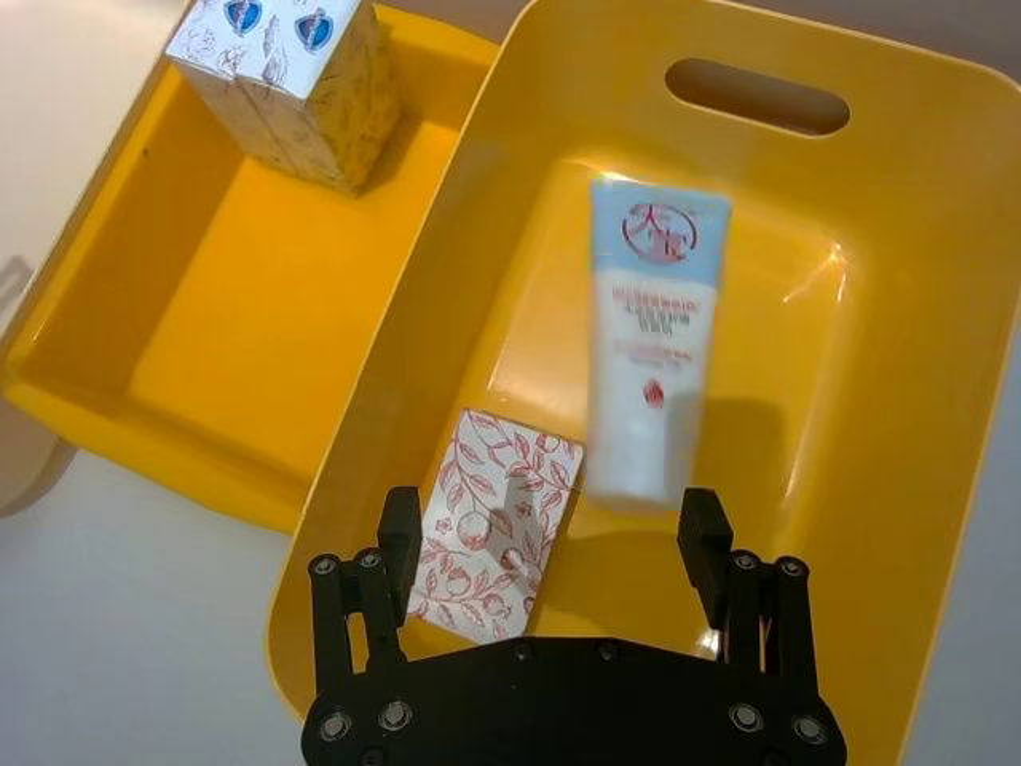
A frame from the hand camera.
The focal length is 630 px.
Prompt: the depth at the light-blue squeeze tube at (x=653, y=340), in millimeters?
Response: The depth is 270 millimeters.

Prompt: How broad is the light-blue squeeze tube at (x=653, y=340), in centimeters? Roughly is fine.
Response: 5 centimeters, roughly.

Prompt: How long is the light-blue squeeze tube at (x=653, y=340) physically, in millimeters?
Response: That's around 140 millimeters.

